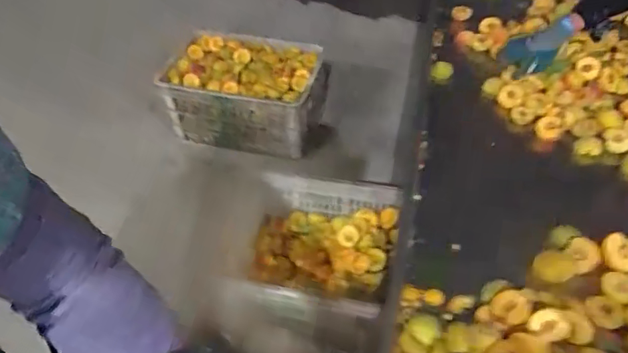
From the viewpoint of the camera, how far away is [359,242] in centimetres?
126.2

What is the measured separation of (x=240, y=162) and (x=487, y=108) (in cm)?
80.3

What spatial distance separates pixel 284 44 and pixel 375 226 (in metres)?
0.783

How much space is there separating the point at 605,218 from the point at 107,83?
1826mm

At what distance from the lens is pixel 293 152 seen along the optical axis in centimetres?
167.4

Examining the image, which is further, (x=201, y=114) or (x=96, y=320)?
(x=201, y=114)

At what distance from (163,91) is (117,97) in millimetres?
535

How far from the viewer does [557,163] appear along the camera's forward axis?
1.245 meters

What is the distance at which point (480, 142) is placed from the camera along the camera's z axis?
4.517 ft

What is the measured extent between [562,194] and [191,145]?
4.053 feet

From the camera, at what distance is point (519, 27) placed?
4.662 ft

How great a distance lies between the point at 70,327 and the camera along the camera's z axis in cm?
36.3

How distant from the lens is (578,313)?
2.712 feet

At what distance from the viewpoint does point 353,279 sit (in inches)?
48.09

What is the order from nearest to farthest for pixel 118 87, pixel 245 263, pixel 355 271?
pixel 355 271 < pixel 245 263 < pixel 118 87

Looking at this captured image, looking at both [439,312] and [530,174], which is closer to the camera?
[439,312]

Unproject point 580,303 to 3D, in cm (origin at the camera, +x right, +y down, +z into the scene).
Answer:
(47.3, 22.7, 86.1)

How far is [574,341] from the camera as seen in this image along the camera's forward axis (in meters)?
0.798

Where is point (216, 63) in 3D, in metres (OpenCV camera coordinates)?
(-0.350, -0.408, 1.742)

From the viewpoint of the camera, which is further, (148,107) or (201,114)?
(148,107)

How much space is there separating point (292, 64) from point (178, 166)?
59.1 centimetres

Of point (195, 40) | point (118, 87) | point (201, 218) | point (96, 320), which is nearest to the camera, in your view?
point (96, 320)

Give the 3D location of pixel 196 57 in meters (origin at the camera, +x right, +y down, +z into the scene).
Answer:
(-0.431, -0.438, 1.776)
